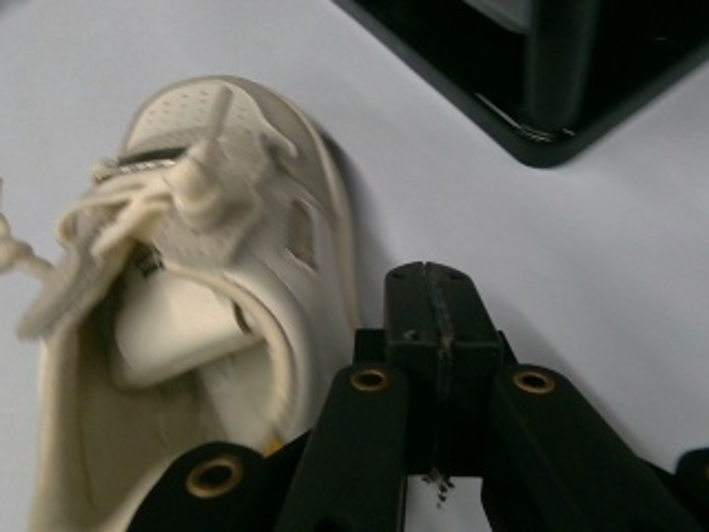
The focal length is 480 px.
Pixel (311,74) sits 20.2 cm from the camera.
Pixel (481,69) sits 16.2 cm from the camera.
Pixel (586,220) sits 14.1 cm from the camera.
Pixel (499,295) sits 13.9 cm from the camera.
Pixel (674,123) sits 14.6 cm from the camera.
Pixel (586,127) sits 14.3 cm from the camera.
